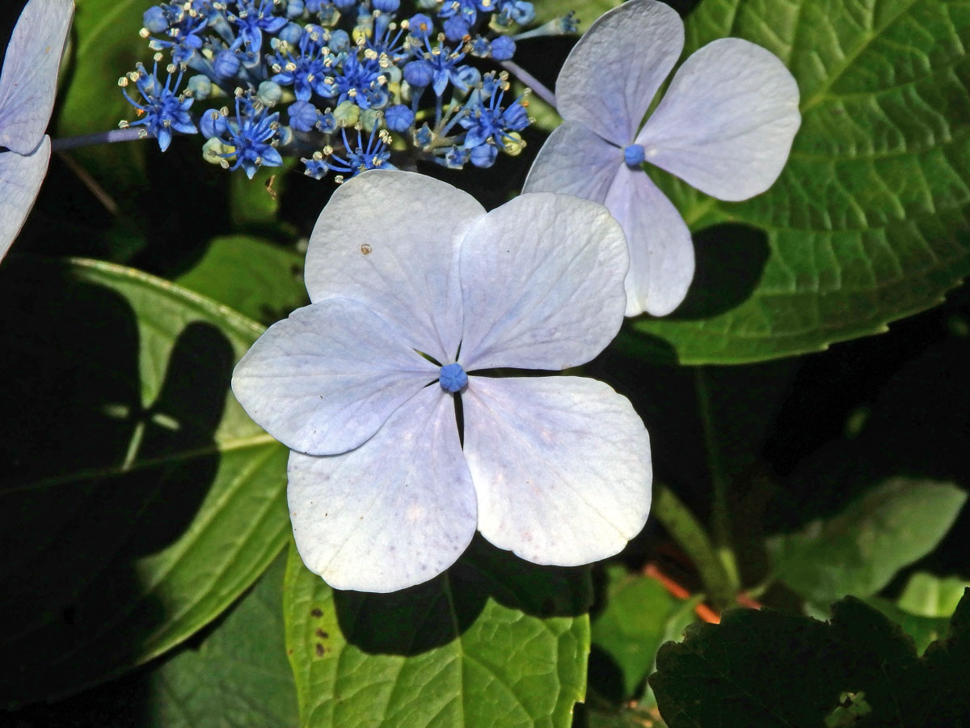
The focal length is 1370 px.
<question>In three-dimensional space, how far apart are the white sterile floret at 404,399 and the veined petal at 328,375? No need to be exact.</question>
<answer>1 centimetre</answer>
<question>Compared with the spot at pixel 200,243, is the white sterile floret at 404,399 closer to the camera?</question>
<answer>yes</answer>
<question>Taking depth into account, what's the distance between the small blue fertile floret at 160,103 and the pale blue petal at 386,501? No need to be exact.</question>
<answer>5 centimetres</answer>
<question>Tell me the distance between the spot at pixel 553,292 and the spot at pixel 709,335. No need to be exact.</question>
<answer>5 centimetres</answer>
<question>Depth of the spot at pixel 709,335 from the viewer? No need to be exact.</question>
<answer>21 centimetres</answer>
<question>How far away from the viewer does the veined petal at 328,375 sit? No need to be exact.</question>
<answer>16 centimetres</answer>
